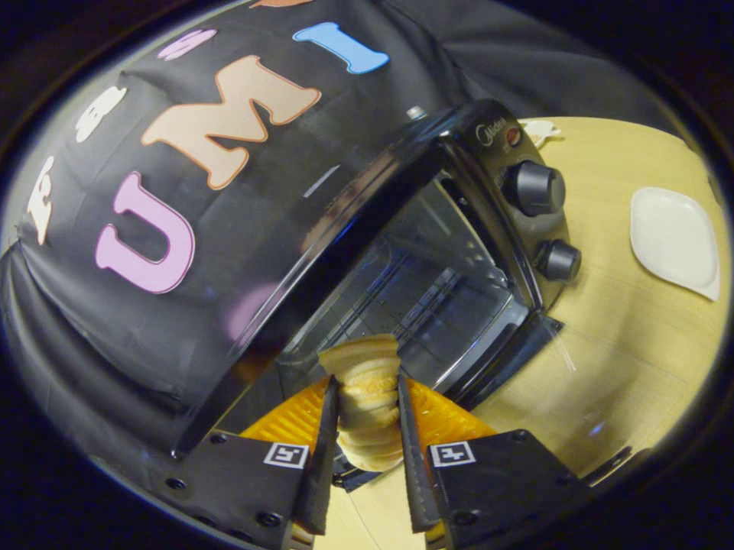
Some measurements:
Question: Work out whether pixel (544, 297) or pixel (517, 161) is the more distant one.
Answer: Pixel (544, 297)

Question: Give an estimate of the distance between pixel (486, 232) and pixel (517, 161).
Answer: 53 millimetres

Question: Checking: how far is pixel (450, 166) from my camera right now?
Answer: 104 millimetres

